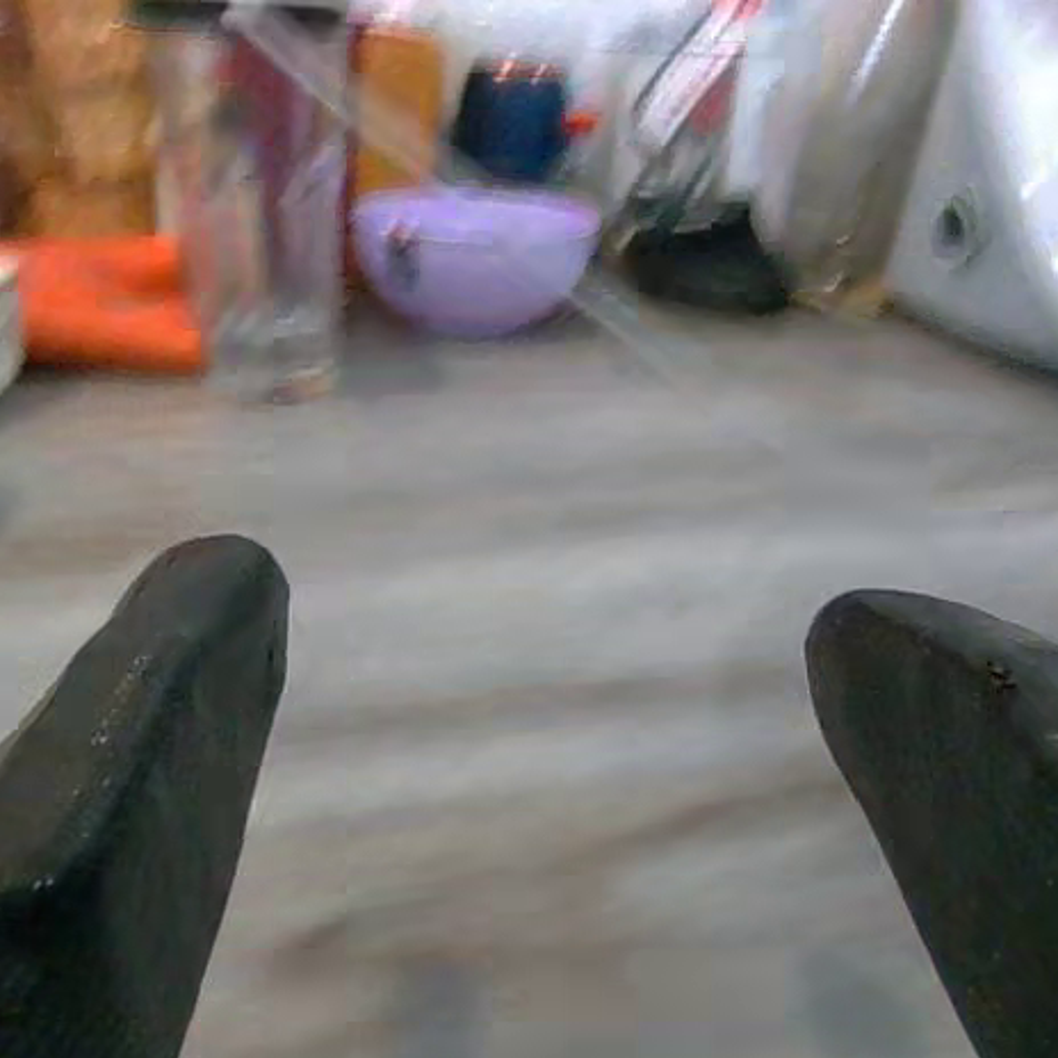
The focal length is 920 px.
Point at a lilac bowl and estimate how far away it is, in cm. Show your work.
Location: (475, 263)
Edges: (361, 263), (587, 263)
Size in pixels = 587 − 361 = 226 px
Actual size ≈ 12.3 cm
Distance = focal length × actual size ÷ size in pixels = 920 × 12.3 ÷ 226 = 50.1 cm
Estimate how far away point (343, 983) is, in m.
0.161
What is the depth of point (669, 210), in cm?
58.6
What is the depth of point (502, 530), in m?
0.316
